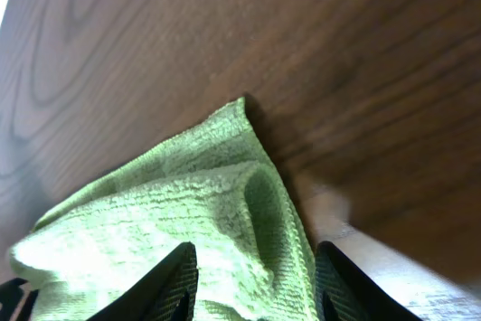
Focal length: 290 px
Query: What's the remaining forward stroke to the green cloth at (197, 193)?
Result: 3.5 centimeters.
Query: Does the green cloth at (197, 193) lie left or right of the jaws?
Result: Left.
